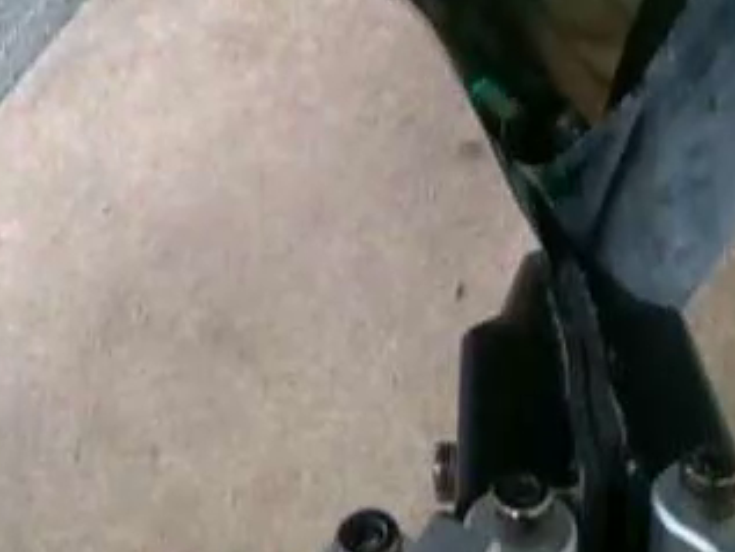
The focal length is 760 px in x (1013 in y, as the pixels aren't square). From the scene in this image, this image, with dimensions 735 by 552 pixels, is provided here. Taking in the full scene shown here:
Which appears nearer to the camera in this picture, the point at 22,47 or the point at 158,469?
the point at 158,469

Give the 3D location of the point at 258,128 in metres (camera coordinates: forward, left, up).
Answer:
(0.587, 0.080, 0.084)

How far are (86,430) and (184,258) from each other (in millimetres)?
108

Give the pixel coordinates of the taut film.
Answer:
[645,168]

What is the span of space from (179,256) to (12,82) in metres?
0.236

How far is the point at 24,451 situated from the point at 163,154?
187 millimetres

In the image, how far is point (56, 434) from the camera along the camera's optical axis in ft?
1.766

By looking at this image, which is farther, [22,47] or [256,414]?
[22,47]

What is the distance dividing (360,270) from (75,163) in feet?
0.852

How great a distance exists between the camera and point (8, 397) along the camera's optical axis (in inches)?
22.17

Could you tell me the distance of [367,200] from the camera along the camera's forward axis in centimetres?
53.4

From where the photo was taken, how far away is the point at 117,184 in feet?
1.994

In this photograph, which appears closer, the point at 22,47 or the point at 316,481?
the point at 316,481

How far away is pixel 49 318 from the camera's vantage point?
0.577 metres

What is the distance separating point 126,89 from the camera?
2.116 ft

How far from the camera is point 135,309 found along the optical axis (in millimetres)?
557

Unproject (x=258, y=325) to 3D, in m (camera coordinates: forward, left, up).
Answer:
(0.523, 0.071, -0.025)

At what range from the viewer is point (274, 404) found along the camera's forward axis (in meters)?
0.497
